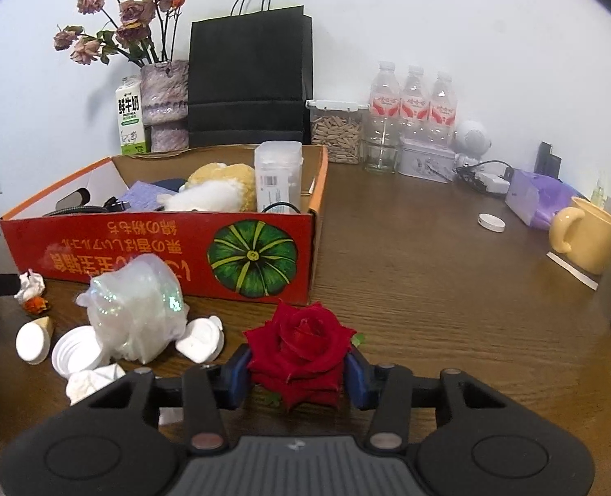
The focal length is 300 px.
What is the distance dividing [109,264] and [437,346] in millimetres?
256

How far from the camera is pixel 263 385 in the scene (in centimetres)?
11.5

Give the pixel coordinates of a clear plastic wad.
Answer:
[135, 312]

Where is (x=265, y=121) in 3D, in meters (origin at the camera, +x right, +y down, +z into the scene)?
(-0.078, -0.258, 0.578)

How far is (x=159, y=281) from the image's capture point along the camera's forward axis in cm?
15.4

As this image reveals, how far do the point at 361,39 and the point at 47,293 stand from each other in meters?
0.717

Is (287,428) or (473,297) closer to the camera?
(287,428)

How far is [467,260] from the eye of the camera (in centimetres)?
28.6

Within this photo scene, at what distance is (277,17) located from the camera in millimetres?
470

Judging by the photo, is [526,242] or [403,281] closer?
[403,281]

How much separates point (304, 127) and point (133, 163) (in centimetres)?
32.6

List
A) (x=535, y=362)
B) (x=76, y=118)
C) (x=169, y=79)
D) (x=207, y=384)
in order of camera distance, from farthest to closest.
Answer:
1. (x=76, y=118)
2. (x=169, y=79)
3. (x=535, y=362)
4. (x=207, y=384)

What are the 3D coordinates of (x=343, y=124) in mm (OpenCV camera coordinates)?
(75, -243, 560)

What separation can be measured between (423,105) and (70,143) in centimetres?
110.6

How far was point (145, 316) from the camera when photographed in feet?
0.460

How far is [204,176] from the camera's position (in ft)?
1.078

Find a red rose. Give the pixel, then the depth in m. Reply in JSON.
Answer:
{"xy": [299, 348], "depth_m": 0.117}

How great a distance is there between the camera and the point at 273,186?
28.9 cm

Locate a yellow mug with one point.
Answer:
[584, 234]

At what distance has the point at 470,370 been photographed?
16.5 centimetres
